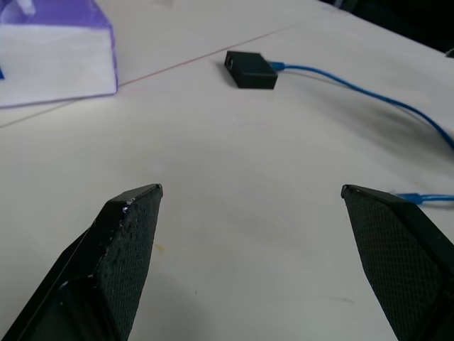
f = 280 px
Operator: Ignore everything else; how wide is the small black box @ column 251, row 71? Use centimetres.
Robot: Looks like 5.5 cm.
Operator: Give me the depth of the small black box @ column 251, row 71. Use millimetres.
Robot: It's roughly 303 mm from the lens.
